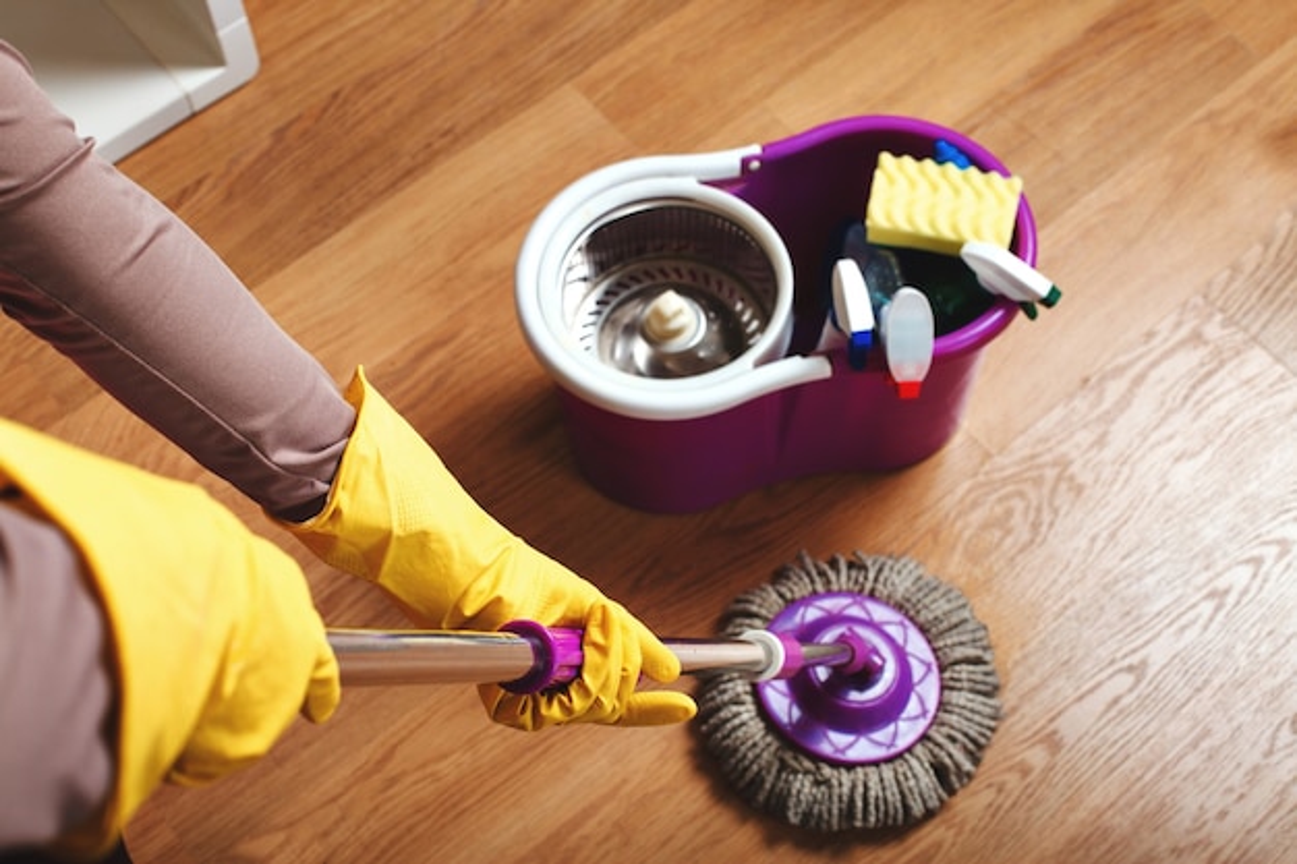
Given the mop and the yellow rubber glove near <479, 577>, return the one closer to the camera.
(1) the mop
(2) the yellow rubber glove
2
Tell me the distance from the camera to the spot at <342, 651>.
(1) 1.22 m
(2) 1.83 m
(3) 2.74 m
1
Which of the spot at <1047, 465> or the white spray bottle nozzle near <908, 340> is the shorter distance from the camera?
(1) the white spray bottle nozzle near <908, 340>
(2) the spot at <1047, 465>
1
